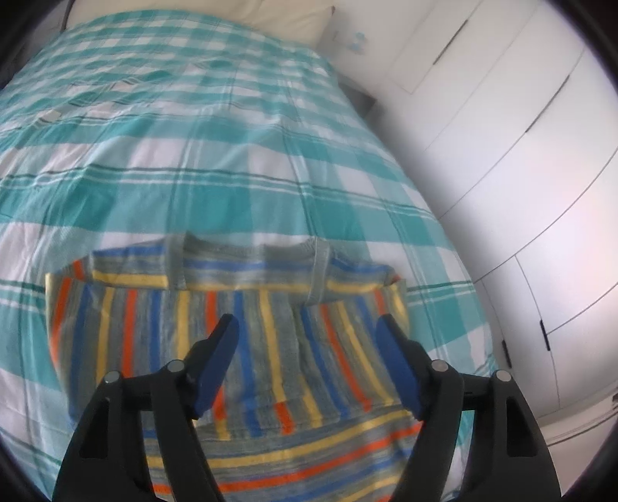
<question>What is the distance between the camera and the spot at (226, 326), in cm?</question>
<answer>about 9.5 cm</answer>
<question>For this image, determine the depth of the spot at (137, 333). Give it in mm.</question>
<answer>about 158 mm</answer>
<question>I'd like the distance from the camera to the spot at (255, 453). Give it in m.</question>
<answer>about 0.144 m</answer>
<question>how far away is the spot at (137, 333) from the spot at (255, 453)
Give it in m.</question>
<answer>about 0.143 m</answer>
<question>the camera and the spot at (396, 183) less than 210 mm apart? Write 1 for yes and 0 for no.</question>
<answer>0</answer>
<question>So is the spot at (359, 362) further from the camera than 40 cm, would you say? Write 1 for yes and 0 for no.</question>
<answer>0</answer>
